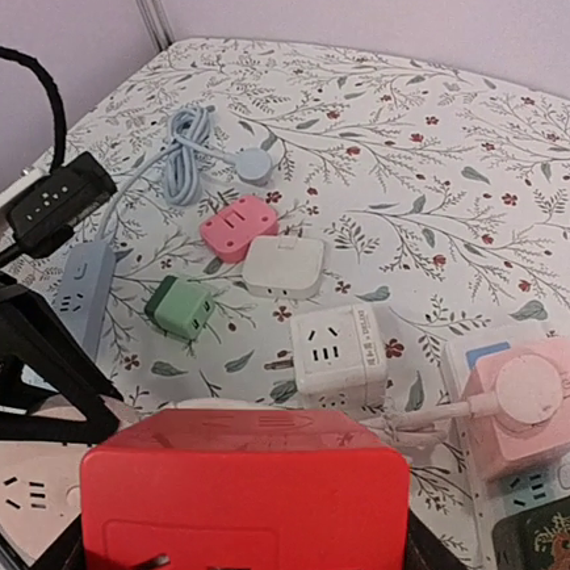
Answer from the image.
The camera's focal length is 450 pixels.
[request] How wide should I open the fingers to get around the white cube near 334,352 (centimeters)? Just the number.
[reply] 5.8
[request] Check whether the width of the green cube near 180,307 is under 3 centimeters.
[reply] No
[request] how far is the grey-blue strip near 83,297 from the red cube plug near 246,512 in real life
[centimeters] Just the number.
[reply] 34.8
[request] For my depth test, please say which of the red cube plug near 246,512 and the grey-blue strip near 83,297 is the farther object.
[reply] grey-blue strip
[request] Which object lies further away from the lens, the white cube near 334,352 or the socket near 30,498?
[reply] white cube
